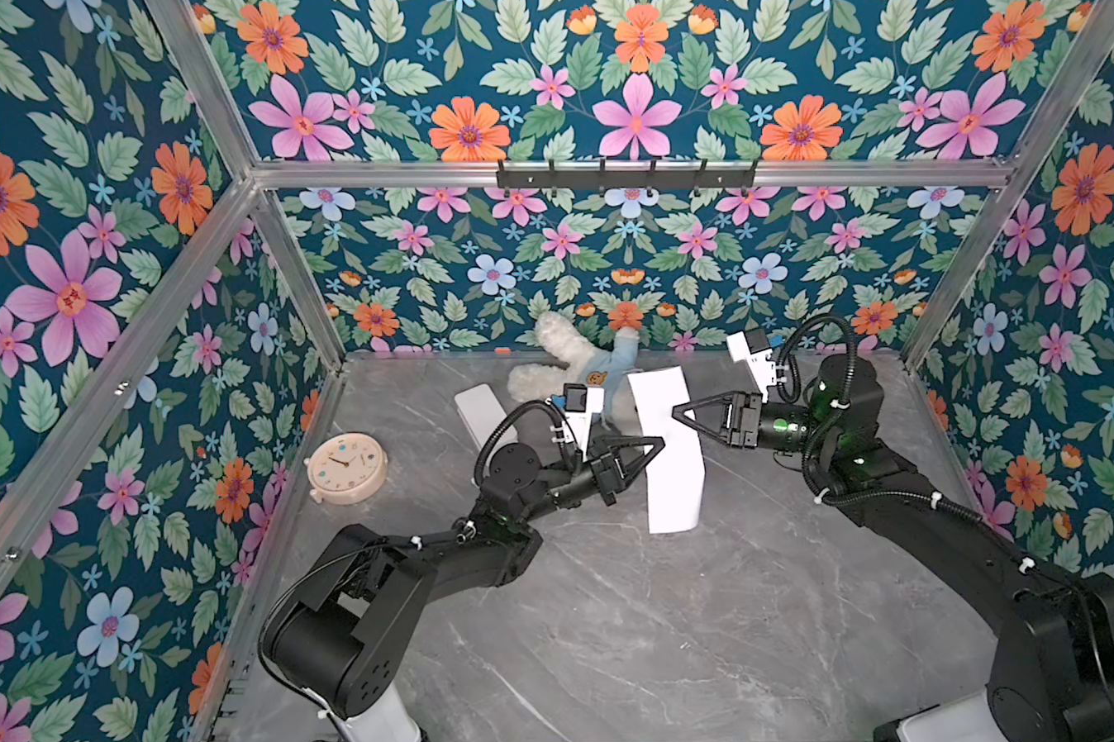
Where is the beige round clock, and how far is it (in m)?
(344, 468), 1.024 m
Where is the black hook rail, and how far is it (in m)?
(552, 178), 0.935 m
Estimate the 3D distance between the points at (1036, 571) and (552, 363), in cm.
80.9
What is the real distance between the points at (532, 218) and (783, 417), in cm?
57.5
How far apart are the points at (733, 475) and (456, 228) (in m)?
0.640
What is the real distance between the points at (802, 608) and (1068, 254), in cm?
63.8
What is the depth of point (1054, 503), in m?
0.906
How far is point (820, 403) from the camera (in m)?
0.648
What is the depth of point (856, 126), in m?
0.906
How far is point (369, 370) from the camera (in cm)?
121.7
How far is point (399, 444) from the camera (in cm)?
108.8
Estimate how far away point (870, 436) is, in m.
0.658
